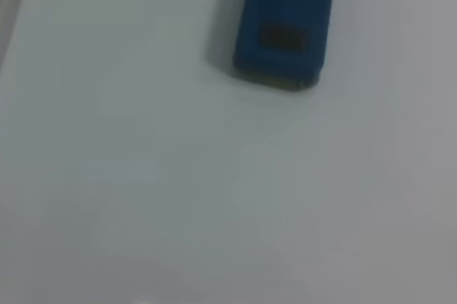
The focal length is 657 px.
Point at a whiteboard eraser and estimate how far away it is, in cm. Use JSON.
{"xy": [287, 8], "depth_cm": 40.3}
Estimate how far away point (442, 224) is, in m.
0.351
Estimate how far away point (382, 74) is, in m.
0.398
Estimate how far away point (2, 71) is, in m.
0.410
